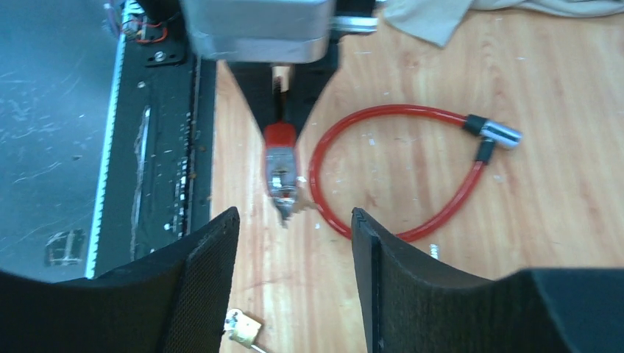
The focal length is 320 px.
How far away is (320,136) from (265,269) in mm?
180

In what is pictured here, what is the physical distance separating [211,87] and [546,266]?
47.6 cm

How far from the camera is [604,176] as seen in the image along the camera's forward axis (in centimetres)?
35.2

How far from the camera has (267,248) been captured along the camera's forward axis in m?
0.385

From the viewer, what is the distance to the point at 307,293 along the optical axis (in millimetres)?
364

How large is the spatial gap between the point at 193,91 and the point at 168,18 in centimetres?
12.7

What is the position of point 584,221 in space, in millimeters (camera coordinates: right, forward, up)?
(301, 343, -52)

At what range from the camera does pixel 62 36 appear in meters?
0.526

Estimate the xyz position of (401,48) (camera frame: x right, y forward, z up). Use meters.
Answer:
(0.126, 0.431, 0.173)

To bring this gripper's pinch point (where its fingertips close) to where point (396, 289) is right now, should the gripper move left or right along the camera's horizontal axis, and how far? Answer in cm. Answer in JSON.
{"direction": "right", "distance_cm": 2.7}

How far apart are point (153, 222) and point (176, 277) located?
0.381 m

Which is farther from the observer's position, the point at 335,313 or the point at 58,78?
the point at 58,78

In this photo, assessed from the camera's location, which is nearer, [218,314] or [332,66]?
[218,314]

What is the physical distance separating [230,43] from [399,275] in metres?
0.080

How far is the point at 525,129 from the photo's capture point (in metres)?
0.378

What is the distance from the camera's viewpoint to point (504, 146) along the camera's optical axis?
1.199 ft

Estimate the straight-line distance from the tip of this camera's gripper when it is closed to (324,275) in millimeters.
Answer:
240

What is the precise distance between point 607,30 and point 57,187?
761 mm

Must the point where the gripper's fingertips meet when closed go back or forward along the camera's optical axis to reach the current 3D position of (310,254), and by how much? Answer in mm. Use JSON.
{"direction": "forward", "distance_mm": 227}

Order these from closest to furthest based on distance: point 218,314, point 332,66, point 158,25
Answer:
point 218,314, point 332,66, point 158,25

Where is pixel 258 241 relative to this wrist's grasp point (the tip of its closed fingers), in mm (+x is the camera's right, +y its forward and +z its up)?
(-56, 239, -63)

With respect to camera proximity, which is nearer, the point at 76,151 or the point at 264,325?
the point at 264,325

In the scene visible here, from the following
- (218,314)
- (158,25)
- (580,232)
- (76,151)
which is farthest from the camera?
(158,25)

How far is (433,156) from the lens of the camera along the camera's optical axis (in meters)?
0.386

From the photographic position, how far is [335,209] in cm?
38.6

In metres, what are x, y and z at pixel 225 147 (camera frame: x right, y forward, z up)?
(-0.113, 0.429, 0.037)

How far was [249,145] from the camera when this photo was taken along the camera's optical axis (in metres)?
0.425
